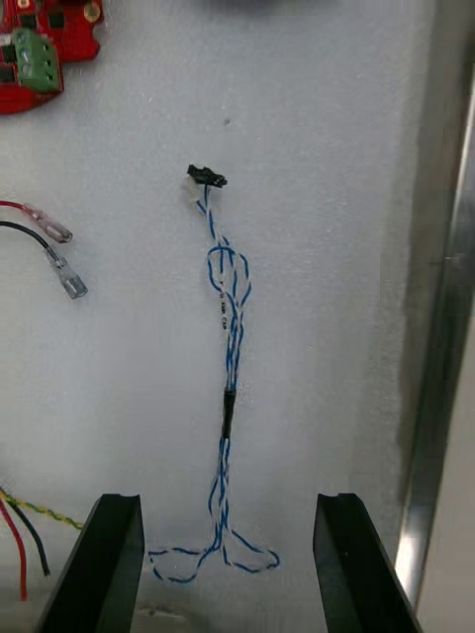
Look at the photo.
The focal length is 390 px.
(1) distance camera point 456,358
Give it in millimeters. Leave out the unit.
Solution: 152
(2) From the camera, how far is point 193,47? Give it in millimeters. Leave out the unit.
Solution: 148
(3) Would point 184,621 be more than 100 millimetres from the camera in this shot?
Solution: yes
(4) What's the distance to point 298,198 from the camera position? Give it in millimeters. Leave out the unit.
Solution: 153
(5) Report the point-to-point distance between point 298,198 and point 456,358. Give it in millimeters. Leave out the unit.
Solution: 88
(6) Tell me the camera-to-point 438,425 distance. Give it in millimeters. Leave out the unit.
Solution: 158
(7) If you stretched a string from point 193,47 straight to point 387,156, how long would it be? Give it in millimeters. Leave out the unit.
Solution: 85
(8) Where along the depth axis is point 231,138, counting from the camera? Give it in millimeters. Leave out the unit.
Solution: 152
